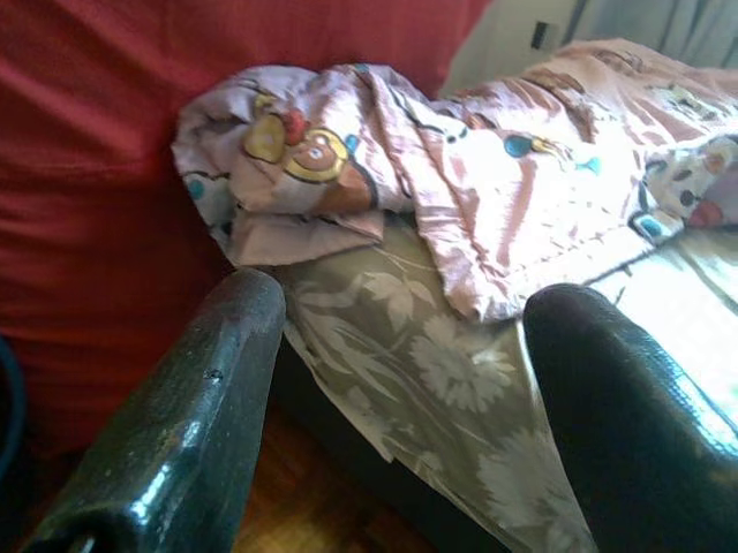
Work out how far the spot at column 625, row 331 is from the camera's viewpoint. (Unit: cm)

Roughly 7.4 cm.

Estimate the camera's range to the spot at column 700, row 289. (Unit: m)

Approximately 0.549 m.

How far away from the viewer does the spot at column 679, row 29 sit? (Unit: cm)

137.4 cm from the camera.

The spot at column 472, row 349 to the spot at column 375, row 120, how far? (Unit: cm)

They're about 32.0 cm apart.

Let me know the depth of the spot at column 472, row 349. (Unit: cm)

47.4 cm.

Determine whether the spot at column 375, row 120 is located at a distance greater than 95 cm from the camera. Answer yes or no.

No

